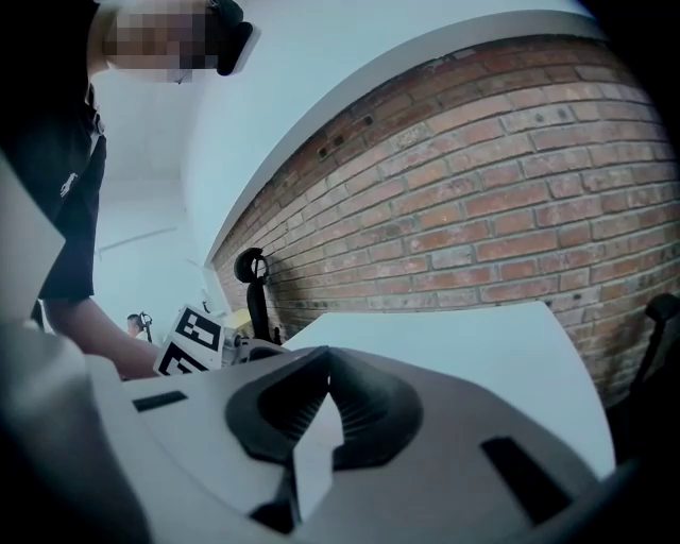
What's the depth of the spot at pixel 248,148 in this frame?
0.511 metres
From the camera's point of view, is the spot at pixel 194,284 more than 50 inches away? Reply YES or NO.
YES
